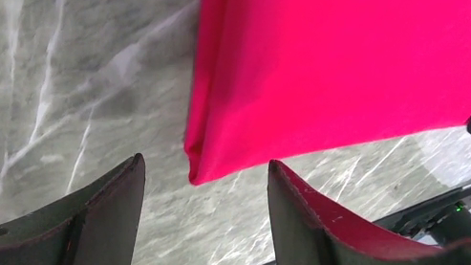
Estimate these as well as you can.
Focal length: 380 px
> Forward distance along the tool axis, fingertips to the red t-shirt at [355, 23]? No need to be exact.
The forward distance from the fingertips along the gripper's axis to the red t-shirt at [355, 23] is 62 mm.
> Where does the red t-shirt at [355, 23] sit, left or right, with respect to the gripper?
The side of the gripper that the red t-shirt at [355, 23] is on is the right.
